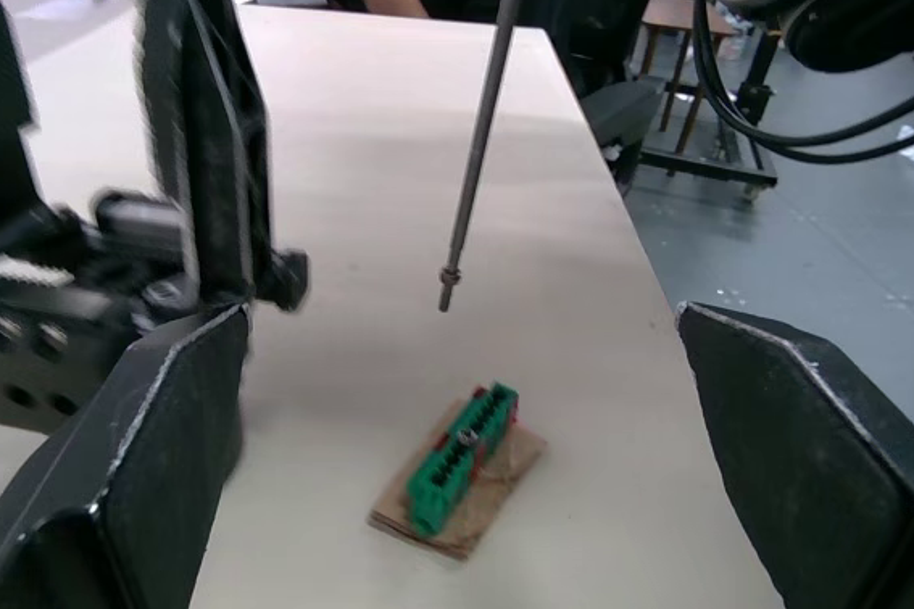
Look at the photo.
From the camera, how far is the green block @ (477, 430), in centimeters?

About 17.7 centimeters

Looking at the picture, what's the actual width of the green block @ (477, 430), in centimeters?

About 1.2 centimeters

